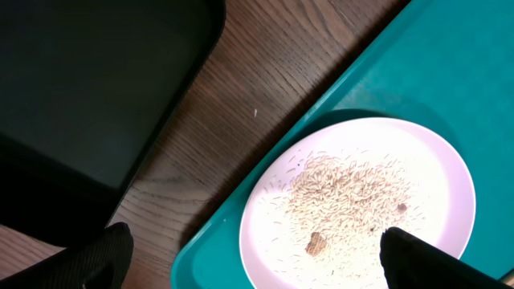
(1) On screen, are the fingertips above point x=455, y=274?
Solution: Yes.
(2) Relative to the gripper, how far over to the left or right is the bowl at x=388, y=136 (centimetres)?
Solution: Right: 9.8 centimetres.
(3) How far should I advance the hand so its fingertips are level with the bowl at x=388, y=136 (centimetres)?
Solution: Around 10.6 centimetres.
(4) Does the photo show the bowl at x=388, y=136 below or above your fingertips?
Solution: Above.
